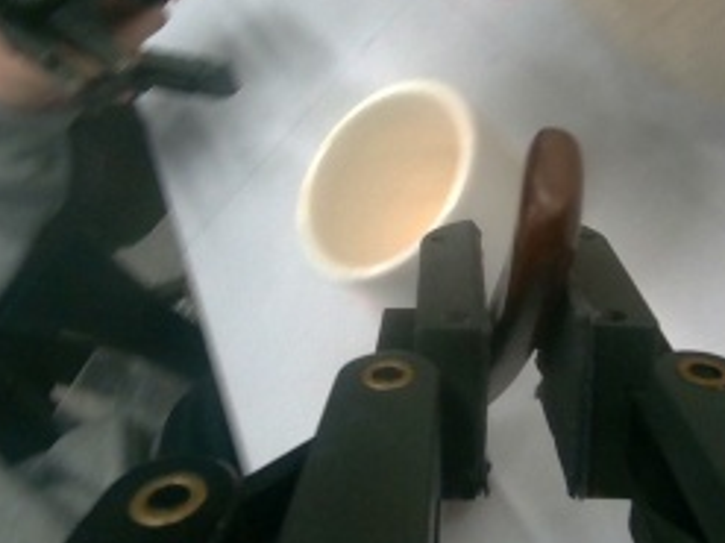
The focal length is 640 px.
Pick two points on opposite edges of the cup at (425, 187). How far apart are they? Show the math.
Actual size ≈ 5.7 cm
Endpoints: (336, 278), (483, 130)
Apparent size = √((483 − 336)² + (278 − 130)²) = 209 px
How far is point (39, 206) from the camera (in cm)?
41.5
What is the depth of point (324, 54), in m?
0.352
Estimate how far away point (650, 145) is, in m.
0.216
